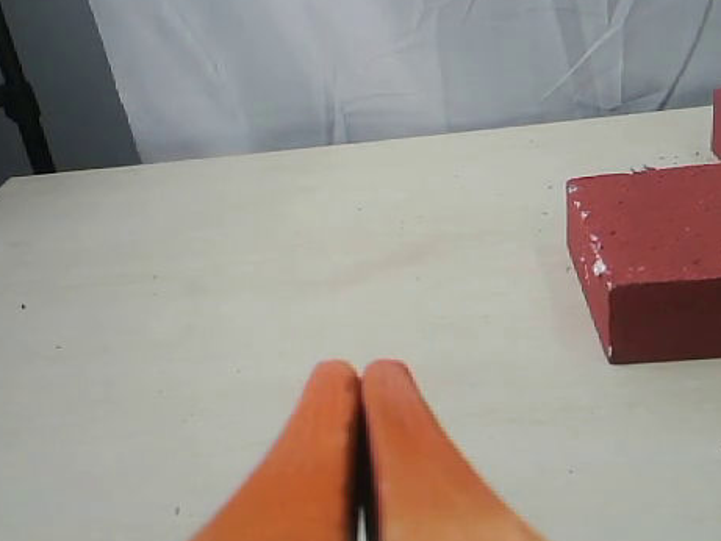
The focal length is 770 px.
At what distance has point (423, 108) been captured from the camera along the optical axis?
0.717m

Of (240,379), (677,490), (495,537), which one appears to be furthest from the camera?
(240,379)

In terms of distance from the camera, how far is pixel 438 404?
0.395 m

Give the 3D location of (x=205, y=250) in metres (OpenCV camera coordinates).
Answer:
(-0.113, -0.014, 0.562)

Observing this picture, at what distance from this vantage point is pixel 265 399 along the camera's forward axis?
417mm

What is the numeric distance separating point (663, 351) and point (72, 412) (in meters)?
0.314

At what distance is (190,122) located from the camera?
2.452ft

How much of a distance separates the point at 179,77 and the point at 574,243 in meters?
0.434

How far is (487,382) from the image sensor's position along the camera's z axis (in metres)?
0.405

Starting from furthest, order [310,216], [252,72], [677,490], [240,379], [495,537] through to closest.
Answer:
[252,72] → [310,216] → [240,379] → [677,490] → [495,537]

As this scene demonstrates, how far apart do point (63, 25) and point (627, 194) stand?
0.554 m

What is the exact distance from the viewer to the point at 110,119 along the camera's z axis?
2.531ft

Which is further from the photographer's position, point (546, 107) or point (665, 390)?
point (546, 107)

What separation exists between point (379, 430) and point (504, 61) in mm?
646

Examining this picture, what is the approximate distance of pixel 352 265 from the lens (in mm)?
518

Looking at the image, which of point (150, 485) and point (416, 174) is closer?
point (150, 485)

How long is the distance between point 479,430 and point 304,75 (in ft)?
1.431

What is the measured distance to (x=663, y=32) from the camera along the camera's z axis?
2.201 ft

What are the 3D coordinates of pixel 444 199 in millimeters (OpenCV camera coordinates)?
(64, -54, 578)

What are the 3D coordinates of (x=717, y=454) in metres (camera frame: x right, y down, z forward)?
(0.155, 0.079, 0.346)

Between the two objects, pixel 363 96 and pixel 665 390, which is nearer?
pixel 665 390

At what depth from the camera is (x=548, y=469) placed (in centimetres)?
35.2

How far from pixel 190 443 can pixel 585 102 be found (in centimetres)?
49.0
